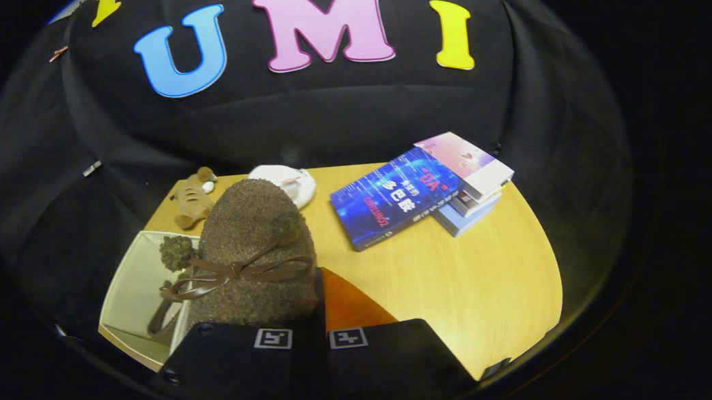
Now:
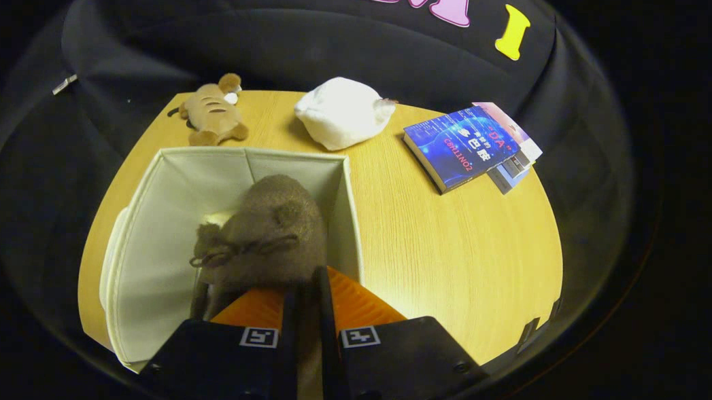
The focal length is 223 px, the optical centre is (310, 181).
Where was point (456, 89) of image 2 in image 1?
[410, 130]
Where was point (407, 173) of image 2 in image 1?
[328, 235]
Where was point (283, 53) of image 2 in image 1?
[241, 142]
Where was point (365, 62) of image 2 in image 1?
[308, 135]
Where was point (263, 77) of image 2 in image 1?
[236, 163]
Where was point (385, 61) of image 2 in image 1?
[325, 129]
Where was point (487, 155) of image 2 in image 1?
[411, 205]
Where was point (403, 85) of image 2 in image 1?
[352, 145]
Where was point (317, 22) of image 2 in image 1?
[255, 111]
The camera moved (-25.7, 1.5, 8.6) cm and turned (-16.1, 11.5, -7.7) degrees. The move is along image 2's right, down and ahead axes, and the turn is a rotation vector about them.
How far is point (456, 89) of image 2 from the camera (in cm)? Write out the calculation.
Match in image 1: (410, 130)
Lens distortion: too large to triangulate
Depth by eye: about 57.6 cm
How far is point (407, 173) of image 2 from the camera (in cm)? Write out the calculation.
Match in image 1: (328, 235)
Lens distortion: too large to triangulate
Depth by eye: about 40.9 cm
